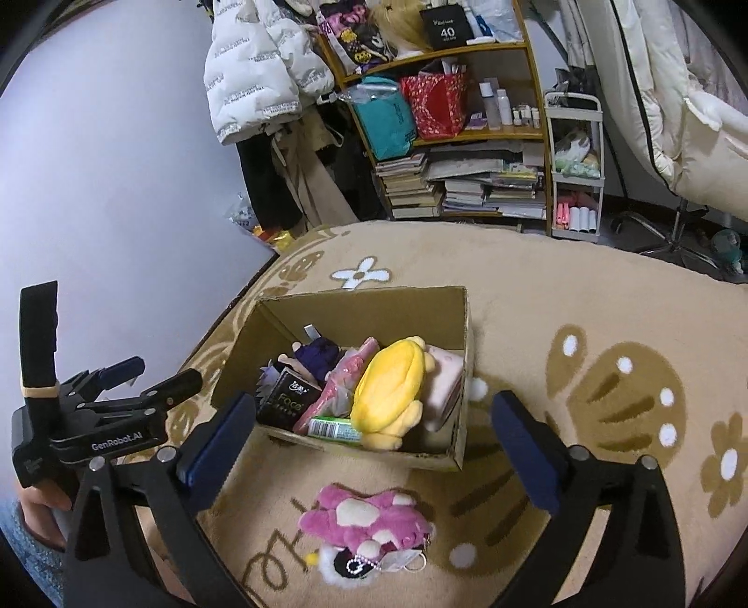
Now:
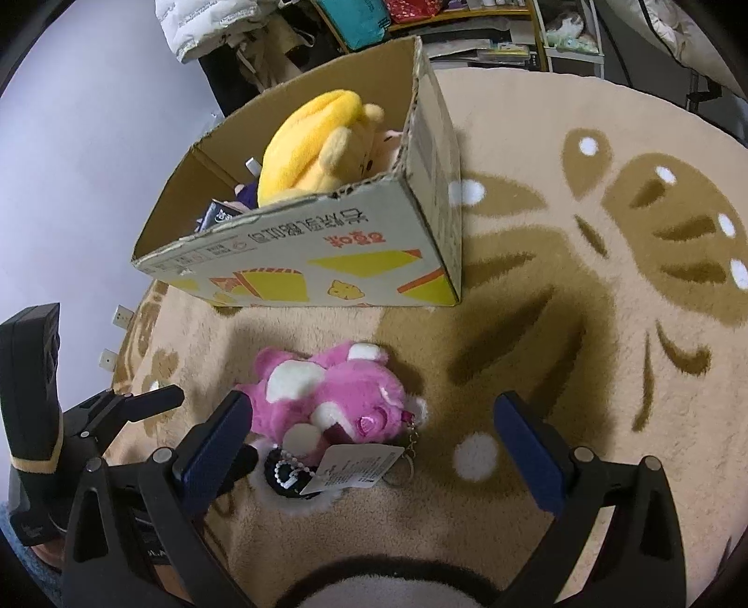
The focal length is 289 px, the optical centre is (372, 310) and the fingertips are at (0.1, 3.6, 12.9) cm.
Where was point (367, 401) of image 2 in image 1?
[409, 530]
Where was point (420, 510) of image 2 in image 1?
[428, 584]
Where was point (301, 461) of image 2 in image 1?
[370, 560]
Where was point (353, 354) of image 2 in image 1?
[396, 501]
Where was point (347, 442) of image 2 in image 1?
[394, 550]
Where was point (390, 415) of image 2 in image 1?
[418, 536]
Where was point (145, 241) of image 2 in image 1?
[219, 388]
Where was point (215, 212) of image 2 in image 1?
[288, 381]
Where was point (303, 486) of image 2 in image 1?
[365, 572]
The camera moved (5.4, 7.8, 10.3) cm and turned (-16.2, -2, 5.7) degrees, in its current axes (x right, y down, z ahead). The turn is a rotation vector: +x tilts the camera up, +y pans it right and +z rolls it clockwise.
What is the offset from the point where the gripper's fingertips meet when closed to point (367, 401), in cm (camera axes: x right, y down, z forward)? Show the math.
In image 1: (409, 530)
Lens distortion: too large to triangulate
Depth by eye ≈ 12.8 cm
Right of the camera ≈ -0.2 cm
Down from the camera ≈ 4.2 cm
Offset = (right, down, depth) - fingertips = (-0.2, 4.2, 12.8) - (0.1, 3.6, 12.9) = (-0.3, 0.6, -0.1) cm
Between the fingers? yes
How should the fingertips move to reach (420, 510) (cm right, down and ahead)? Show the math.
In image 1: (428, 584)
Lens distortion: too large to triangulate
Depth by eye ≈ 13.1 cm
Right of the camera ≈ 2.6 cm
Down from the camera ≈ 11.1 cm
Offset = (right, down, depth) - fingertips = (2.6, 11.1, 13.1) - (0.1, 3.6, 12.9) = (2.5, 7.5, 0.2) cm
Between the fingers? no
